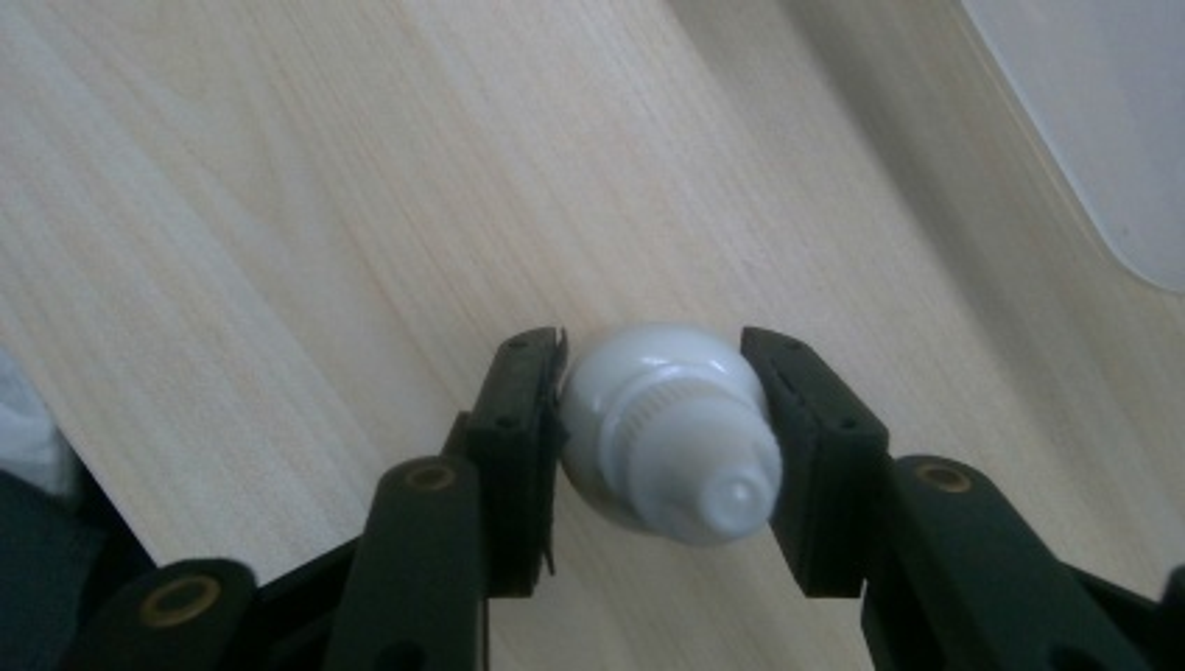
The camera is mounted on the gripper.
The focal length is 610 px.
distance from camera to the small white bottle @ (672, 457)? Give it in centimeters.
Roughly 7.2 cm.
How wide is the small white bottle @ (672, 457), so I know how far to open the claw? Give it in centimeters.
Around 2.8 cm, I'd say.
